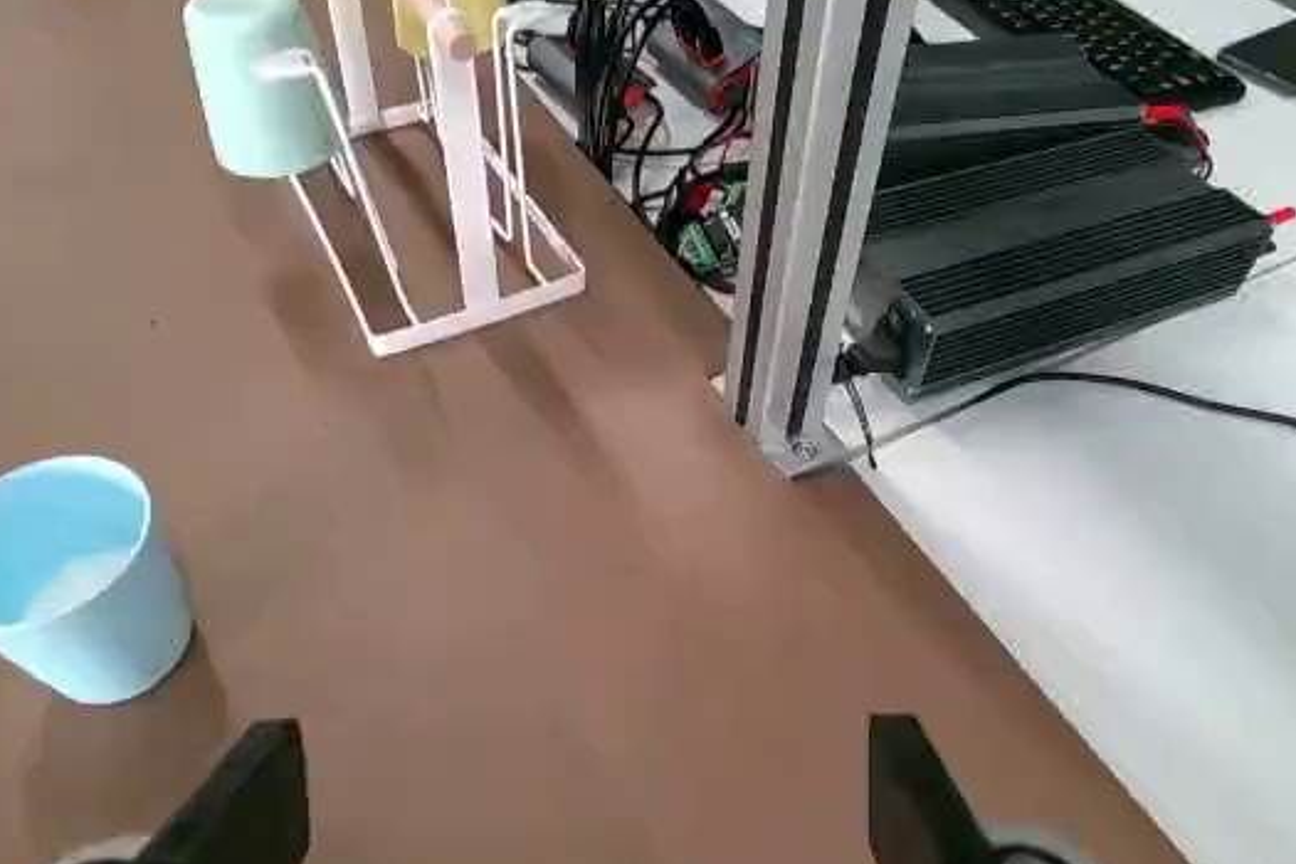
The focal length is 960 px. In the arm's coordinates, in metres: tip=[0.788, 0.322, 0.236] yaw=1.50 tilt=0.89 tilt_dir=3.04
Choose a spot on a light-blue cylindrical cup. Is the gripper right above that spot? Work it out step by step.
Light-blue cylindrical cup: pixel (55, 569)
Spot straight below the gripper: below the image
Offset right in the image ≈ -0.232 m
Offset up in the image ≈ 0.151 m
Image right, in the arm's axes = (cos(yaw), sin(yaw)) = (cos(1.50), sin(1.50)) = (0.071, 0.997)
Image up, in the arm's axes = (-sin(yaw), cos(yaw)) = (-0.997, 0.071)
Move = offset right × image right + offset up × image up = -0.232 × (0.071, 0.997) + 0.151 × (-0.997, 0.071) = (-0.167, -0.221) m
New position = tip + move = (0.788, 0.322) + (-0.167, -0.221) = (0.621, 0.101) m
Distance to move = √((-0.167)² + (-0.221)²) = 0.277 m
Lined up (within 0.02 m)? 0.277 ≥ 0.02, so no
